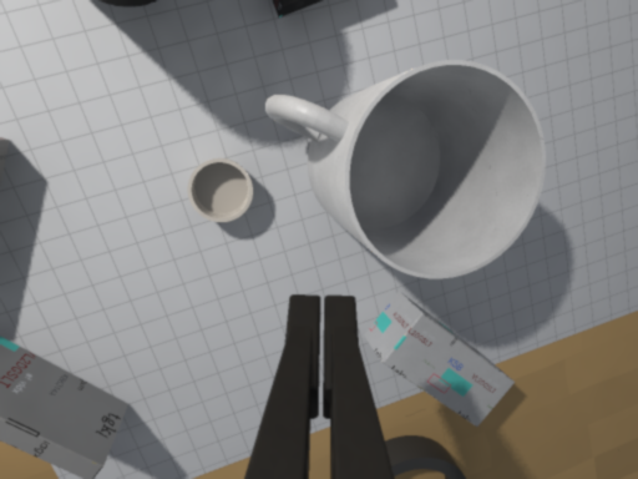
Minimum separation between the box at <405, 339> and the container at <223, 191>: 12.0 centimetres
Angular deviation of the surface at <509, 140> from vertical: 0°
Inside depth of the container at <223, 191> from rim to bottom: 1.5 centimetres
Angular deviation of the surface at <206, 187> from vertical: 90°
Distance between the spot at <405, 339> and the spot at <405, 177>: 10.2 centimetres
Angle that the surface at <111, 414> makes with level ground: 90°
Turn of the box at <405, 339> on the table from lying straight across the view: 39°
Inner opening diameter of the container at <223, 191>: 3.2 centimetres
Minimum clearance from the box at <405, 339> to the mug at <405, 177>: 4.5 centimetres
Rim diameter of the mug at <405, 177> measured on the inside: 8.7 centimetres
